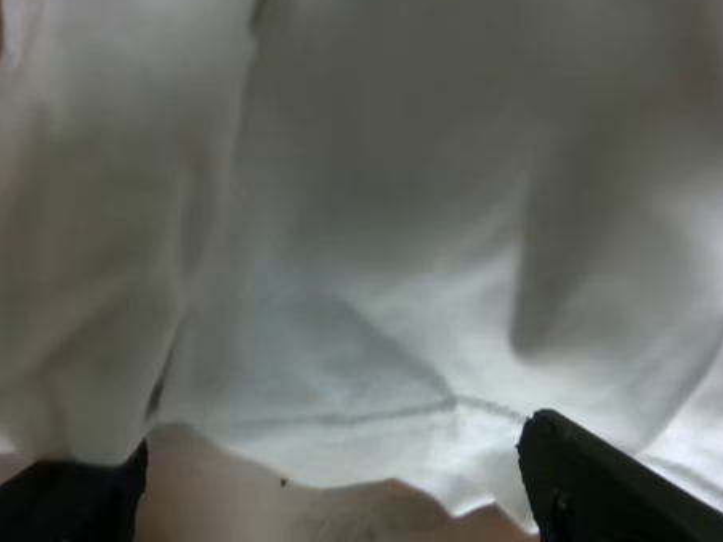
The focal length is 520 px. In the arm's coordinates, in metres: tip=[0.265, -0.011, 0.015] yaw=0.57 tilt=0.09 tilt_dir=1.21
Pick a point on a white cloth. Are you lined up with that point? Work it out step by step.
White cloth: pixel (419, 202)
Where the gripper would land: (323, 367)
Error right in the image ≈ 0.019 m
Error up in the image ≈ 0.037 m
Image right, in the arm's axes = (cos(yaw), sin(yaw)) = (cos(0.57), sin(0.57)) = (0.842, 0.540)
Image up, in the arm's axes = (-sin(yaw), cos(yaw)) = (-0.540, 0.842)
Move = error right * image right + error up * image up = 0.019 * (0.842, 0.540) + 0.037 * (-0.540, 0.842) = (-0.004, 0.041) m
Target = tip + move = (0.265, -0.011) + (-0.004, 0.041) = (0.261, 0.030) m
Distance to move = sqrt((-0.004)^2 + 0.041^2) = 0.041 m
Lined up (within 0.02 m)? 0.041 >= 0.02, so no
